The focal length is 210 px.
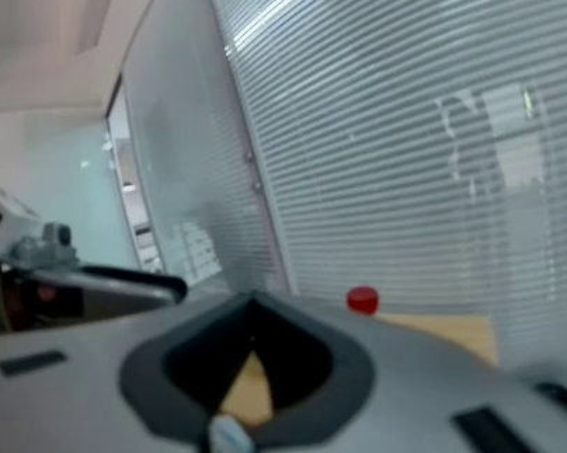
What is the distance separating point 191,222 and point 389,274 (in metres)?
0.850

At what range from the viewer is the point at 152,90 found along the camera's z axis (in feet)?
2.871

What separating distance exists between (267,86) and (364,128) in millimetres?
303

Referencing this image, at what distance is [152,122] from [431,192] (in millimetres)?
1283

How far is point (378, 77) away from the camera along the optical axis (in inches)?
14.43

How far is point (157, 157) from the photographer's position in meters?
1.012

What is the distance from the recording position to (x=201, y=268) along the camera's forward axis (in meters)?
1.037

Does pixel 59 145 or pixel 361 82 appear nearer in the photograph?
pixel 361 82

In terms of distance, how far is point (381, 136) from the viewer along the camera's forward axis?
1.351 feet

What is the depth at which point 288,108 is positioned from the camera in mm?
509

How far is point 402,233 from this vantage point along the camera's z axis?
453 millimetres

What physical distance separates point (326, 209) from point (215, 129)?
492 mm

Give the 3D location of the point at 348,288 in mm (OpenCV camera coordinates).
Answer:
(178, 169, 578)

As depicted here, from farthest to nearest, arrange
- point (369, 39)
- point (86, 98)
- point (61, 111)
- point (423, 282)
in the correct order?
1. point (86, 98)
2. point (61, 111)
3. point (423, 282)
4. point (369, 39)

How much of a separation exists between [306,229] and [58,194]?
94.56 inches

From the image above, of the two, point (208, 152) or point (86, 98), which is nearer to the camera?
point (208, 152)

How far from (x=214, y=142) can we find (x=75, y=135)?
6.960 ft

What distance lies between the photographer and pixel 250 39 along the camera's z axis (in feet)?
1.600

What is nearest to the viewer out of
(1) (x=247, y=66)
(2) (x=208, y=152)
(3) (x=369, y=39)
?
(3) (x=369, y=39)

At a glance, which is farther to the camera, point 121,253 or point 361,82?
point 121,253

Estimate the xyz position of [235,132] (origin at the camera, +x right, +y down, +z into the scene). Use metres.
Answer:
(-0.156, -0.311, 0.641)

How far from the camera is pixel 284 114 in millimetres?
523

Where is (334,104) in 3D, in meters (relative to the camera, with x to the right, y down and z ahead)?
(0.127, -0.277, 0.441)
